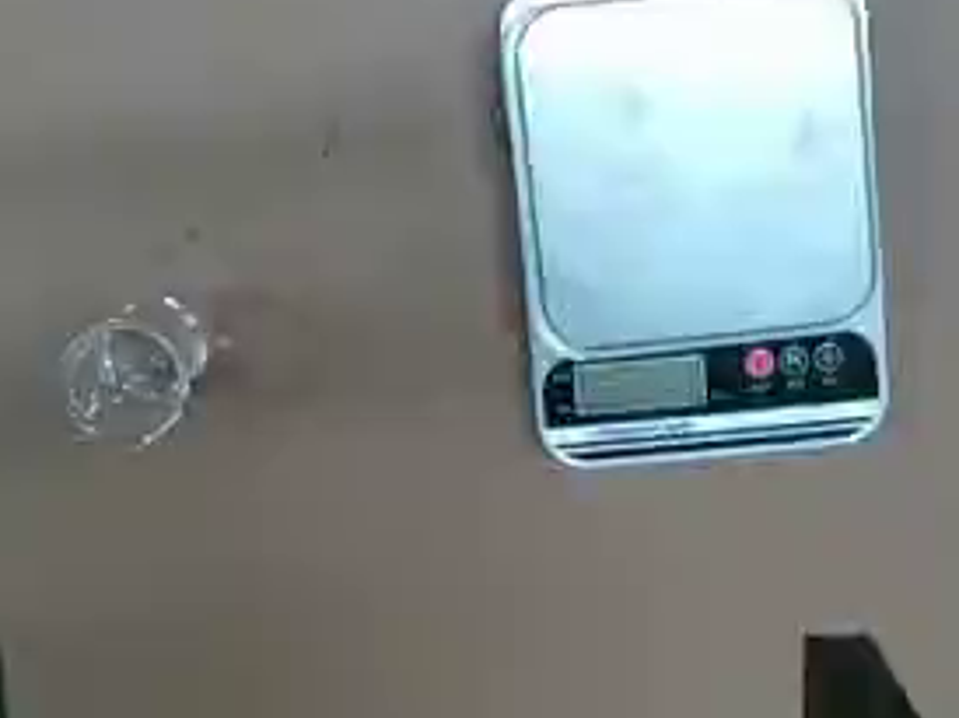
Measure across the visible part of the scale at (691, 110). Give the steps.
True size ≈ 14.0 cm
Edge pixels: (519, 229), (871, 197)
Size in the image = √((871 − 519)² + (229 − 197)²) = 353 px
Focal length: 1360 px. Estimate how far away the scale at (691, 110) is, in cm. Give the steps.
Depth = focal length × true size ÷ size in the image = 1360 × 14.0 ÷ 353 = 53.9 cm
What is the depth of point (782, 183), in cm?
53.8
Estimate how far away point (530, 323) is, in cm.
55.5
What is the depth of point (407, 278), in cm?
57.6
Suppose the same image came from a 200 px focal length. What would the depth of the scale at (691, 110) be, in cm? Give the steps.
Depth = focal length × true size ÷ size in the image = 200 × 14.0 ÷ 353 = 7.9 cm
